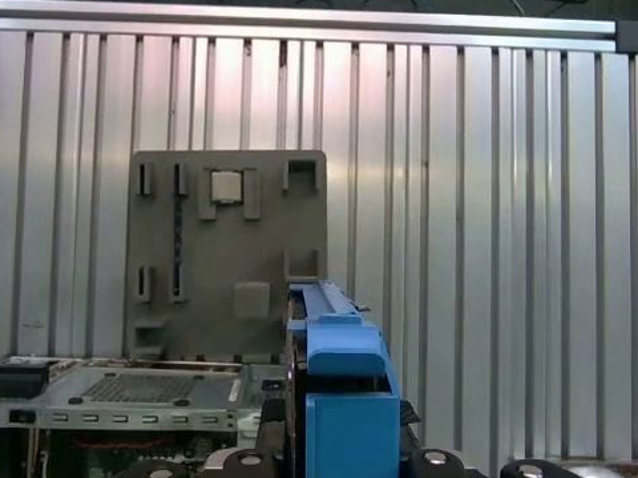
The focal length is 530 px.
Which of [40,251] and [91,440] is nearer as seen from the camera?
[91,440]

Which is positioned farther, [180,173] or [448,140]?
[448,140]

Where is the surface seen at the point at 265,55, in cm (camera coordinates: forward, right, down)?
(57.6, -6.0, -20.4)

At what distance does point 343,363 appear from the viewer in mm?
118

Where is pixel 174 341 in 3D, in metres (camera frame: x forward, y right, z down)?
(0.555, -0.152, 0.109)

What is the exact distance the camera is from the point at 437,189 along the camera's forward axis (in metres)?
0.59

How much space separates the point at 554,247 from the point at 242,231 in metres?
0.35

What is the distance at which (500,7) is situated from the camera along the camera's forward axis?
1.47 m

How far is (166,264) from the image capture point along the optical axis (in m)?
0.55

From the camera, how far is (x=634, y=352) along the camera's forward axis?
59.8 cm

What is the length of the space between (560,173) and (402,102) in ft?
0.64

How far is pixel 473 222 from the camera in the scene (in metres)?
0.59

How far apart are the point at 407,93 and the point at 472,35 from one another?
103mm

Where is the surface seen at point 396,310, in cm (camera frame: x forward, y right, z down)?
(58.0, 8.4, 7.7)

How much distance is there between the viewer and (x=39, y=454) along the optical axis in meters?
0.47

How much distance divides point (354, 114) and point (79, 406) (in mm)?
394

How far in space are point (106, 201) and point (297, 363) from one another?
0.49m

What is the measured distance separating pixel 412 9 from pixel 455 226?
108.9 cm

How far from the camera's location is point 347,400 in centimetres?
11.7

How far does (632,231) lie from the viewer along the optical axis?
0.60 m

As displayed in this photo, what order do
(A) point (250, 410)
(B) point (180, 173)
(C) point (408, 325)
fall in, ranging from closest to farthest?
(A) point (250, 410) → (B) point (180, 173) → (C) point (408, 325)

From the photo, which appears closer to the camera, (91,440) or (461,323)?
(91,440)

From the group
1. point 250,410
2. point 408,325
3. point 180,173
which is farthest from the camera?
point 408,325
